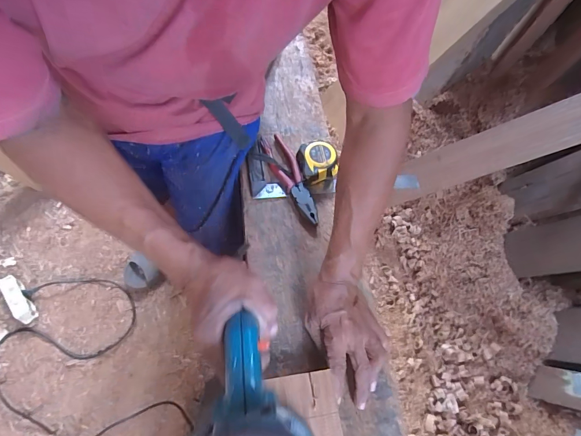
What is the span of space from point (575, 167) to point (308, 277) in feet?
1.99

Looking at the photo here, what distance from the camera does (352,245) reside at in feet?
1.49

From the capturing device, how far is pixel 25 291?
1103mm

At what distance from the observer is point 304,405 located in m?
0.42

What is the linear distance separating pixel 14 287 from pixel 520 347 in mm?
1351

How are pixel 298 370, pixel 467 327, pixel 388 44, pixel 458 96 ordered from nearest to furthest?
pixel 388 44 → pixel 298 370 → pixel 467 327 → pixel 458 96

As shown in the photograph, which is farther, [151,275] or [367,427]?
[151,275]

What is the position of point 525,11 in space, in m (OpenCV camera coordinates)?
(0.546, -0.480, 0.801)

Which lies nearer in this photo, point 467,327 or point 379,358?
point 379,358

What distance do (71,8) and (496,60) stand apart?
1008mm

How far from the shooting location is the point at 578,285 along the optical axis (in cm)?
74.4

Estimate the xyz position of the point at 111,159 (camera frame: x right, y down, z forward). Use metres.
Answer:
(-0.185, -0.061, 0.386)

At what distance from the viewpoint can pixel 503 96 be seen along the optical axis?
2.962ft

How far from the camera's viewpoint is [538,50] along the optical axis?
861 millimetres

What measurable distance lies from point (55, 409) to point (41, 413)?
3.1cm

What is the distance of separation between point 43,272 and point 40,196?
0.31 metres

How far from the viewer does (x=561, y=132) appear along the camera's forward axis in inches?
26.11

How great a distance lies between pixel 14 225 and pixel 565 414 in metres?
1.62

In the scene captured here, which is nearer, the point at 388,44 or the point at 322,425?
the point at 388,44

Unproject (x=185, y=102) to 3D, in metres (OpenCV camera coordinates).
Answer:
(-0.153, -0.171, 0.542)

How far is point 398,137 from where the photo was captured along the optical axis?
1.288 ft

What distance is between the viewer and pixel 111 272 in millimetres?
1177

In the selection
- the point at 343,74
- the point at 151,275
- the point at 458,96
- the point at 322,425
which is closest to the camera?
the point at 343,74
